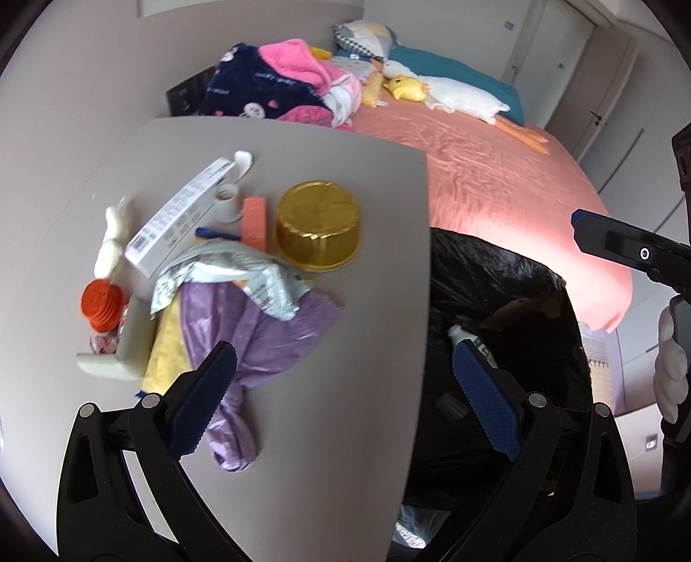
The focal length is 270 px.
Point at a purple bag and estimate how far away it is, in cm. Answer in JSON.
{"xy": [255, 337], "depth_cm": 17.6}
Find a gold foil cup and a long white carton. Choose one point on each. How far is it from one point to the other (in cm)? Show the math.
Gold foil cup: at (318, 225), depth ≈ 20.0 cm
Long white carton: at (182, 216), depth ≈ 20.2 cm
Offset in the image plane ≈ 12.7 cm
Depth offset = 20.2 − 20.0 = 0.2 cm
Straight-line distance = √(offset in the image plane² + depth offset²) = √(12.7² + 0.2²) = 12.7 cm
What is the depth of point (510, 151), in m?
1.057
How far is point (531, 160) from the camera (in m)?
1.070
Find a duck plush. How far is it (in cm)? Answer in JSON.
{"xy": [432, 93], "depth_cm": 115.7}
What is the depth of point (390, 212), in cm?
26.8
